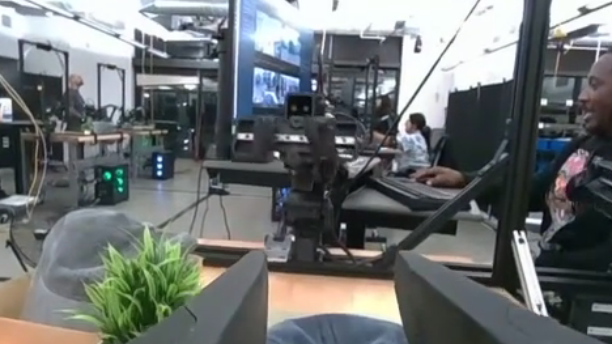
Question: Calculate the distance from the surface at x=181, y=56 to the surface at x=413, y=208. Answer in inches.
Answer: 193.5 inches

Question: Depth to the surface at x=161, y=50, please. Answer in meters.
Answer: 5.358 meters

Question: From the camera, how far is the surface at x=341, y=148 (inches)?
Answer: 24.5 inches

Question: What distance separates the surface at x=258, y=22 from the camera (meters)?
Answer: 1.270 meters

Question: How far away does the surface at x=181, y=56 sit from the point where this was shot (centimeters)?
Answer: 537.7 centimeters

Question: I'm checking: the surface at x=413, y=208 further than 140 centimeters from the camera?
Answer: No

